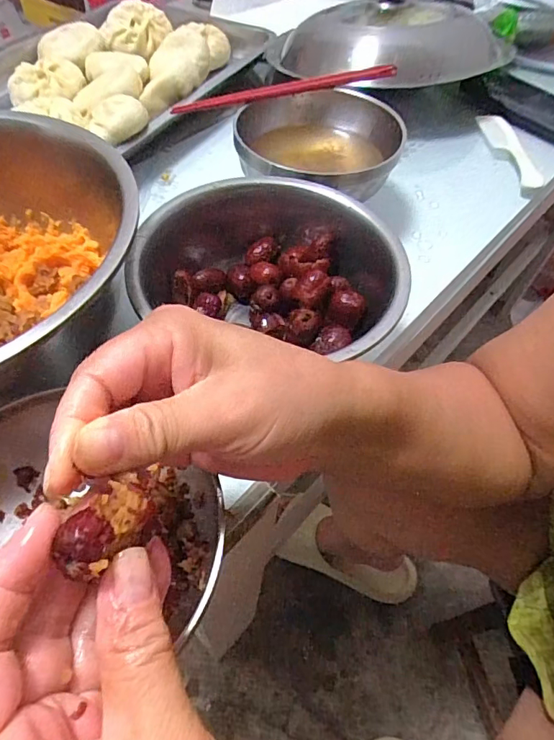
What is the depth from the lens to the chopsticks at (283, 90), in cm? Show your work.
Opposite edges: (171, 110), (396, 68)
Actual size across the line of sight ≈ 22.6 cm
Size in pixels = √((396 - 171)² + (110 - 68)²) = 229 px
Focal length ≈ 470 px
Distance from the camera = focal length × actual size / size in pixels = 470 × 22.6 / 229 = 46.4 cm
